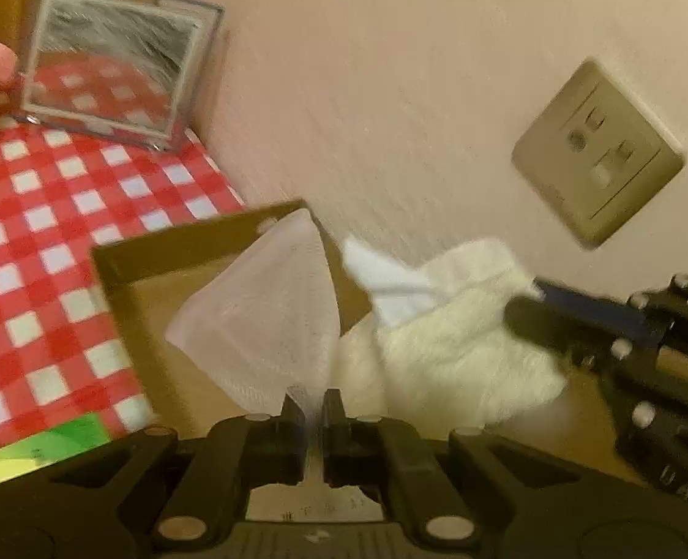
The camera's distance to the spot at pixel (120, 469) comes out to 0.077 meters.
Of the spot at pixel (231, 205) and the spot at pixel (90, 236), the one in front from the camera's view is the spot at pixel (90, 236).
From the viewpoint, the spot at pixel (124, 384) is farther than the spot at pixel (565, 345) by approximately 0.175 meters.
